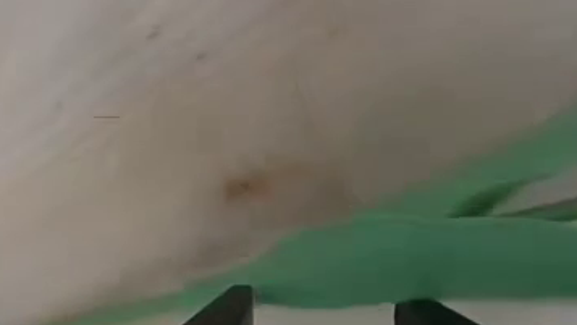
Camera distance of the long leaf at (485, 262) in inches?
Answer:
Depth: 4.2 inches.
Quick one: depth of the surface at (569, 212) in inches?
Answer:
4.4 inches or so.
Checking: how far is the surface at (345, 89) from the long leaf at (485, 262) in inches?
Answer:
That's roughly 1.8 inches.
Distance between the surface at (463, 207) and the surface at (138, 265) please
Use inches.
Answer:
About 3.1 inches apart.
